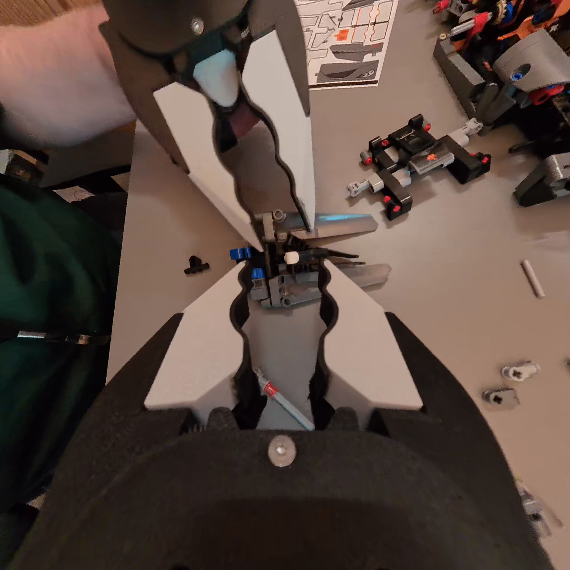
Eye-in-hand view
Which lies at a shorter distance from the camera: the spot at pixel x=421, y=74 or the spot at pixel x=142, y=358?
The spot at pixel x=142, y=358.

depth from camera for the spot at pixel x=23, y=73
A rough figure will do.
21 cm.

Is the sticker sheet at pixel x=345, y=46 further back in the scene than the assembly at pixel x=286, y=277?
Yes.

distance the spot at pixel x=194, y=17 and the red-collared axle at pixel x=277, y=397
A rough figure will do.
22 cm.

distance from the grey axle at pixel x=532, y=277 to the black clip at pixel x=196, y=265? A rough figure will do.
24 cm.

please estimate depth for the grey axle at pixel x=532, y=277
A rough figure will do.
15 cm.

